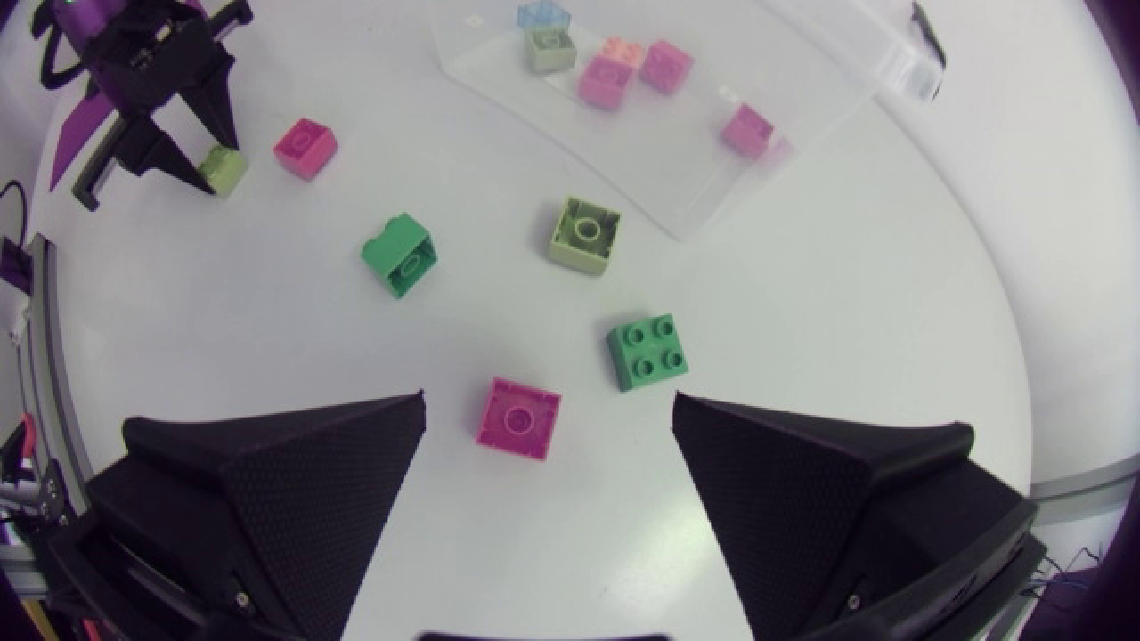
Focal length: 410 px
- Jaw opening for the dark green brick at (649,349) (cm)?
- about 3.4 centimetres
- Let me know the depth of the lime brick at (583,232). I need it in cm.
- about 21.5 centimetres
